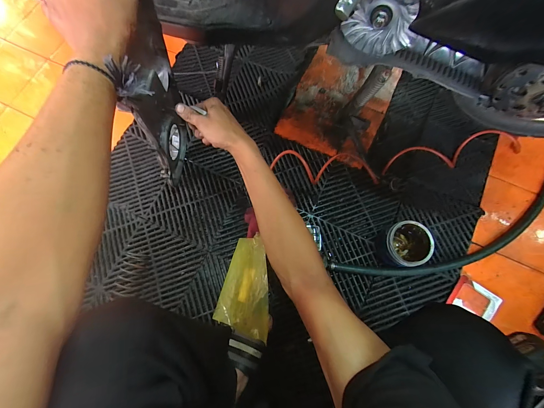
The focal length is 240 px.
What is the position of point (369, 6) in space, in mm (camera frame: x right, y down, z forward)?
(162, -330, 405)

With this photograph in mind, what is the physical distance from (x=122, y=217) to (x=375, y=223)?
68.2 cm

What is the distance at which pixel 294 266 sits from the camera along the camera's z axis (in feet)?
1.247

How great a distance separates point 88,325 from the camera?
0.197 meters

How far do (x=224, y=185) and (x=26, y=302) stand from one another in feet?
1.799

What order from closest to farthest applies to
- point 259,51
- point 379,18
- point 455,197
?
point 379,18 < point 455,197 < point 259,51

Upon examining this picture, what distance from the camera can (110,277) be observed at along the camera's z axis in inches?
24.62

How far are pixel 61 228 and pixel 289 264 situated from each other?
28.9 centimetres

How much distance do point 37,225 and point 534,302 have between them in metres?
0.826

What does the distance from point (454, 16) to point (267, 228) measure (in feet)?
1.201

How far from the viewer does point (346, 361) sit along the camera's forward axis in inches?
10.48

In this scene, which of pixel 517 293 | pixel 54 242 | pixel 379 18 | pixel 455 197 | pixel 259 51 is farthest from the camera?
pixel 259 51

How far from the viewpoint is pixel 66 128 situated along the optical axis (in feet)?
0.650

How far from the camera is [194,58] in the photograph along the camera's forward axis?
799 mm

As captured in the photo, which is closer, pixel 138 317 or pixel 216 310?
pixel 138 317

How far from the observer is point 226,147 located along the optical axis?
407 mm

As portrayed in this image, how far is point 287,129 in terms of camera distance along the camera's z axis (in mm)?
709

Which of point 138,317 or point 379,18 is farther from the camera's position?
point 379,18

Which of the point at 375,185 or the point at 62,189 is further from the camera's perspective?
the point at 375,185

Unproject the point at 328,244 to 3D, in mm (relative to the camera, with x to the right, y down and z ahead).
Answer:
(148, 106, 630)

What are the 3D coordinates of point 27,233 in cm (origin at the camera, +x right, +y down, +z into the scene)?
(-15.7, 1.9, 15.6)

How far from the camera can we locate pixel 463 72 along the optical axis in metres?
0.473

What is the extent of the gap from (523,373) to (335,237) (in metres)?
0.407
